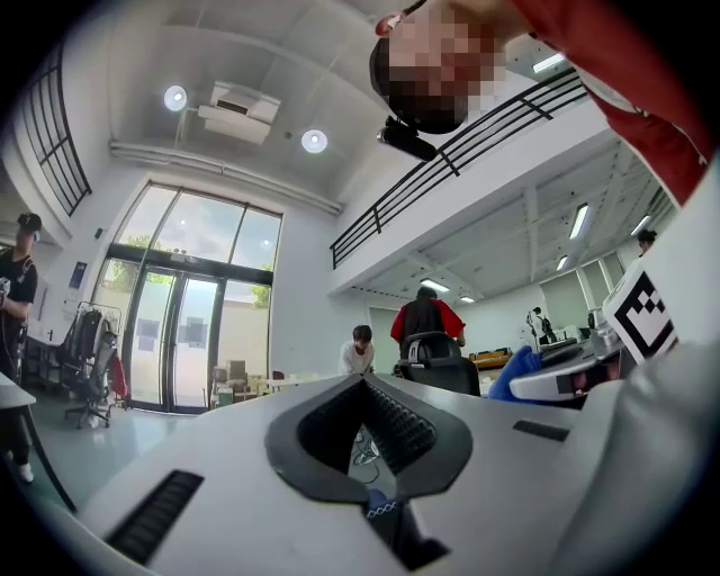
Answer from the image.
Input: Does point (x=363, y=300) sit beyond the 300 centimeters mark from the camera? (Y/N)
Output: Y
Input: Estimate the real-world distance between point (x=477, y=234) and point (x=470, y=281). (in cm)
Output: 235 centimeters
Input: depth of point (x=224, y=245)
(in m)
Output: 2.83 meters
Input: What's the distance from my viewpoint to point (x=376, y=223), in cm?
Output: 293 centimeters
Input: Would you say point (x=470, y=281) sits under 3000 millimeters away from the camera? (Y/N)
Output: N
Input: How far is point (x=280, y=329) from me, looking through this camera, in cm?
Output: 286 centimeters
